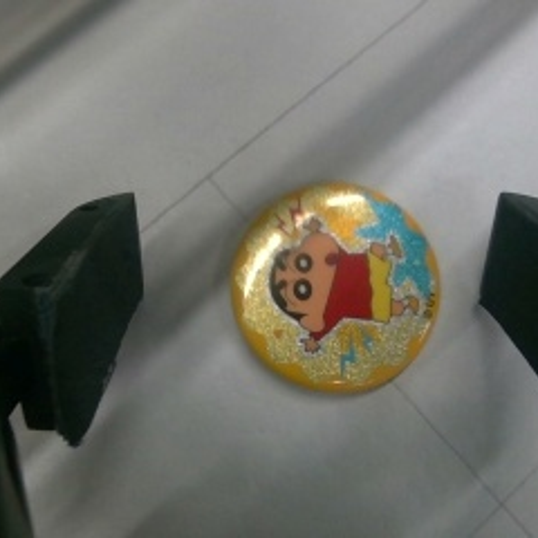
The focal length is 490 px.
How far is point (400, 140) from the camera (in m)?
0.11
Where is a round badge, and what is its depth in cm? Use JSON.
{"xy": [337, 283], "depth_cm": 9.8}
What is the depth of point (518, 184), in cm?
10.8
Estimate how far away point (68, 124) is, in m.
0.11
